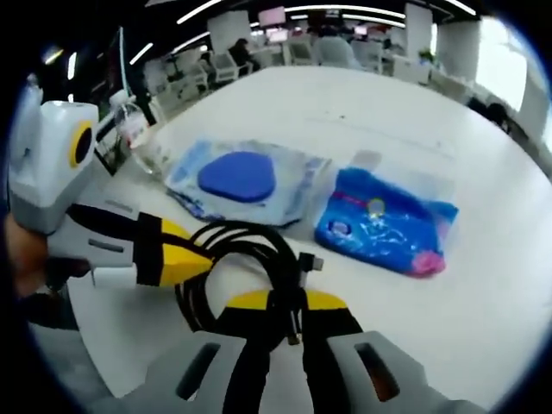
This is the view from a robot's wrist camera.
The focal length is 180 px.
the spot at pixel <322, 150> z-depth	0.24 m
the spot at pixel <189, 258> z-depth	0.12 m
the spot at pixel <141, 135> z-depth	0.22 m
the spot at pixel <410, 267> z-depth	0.13 m
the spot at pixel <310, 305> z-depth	0.08 m
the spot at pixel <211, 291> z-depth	0.15 m
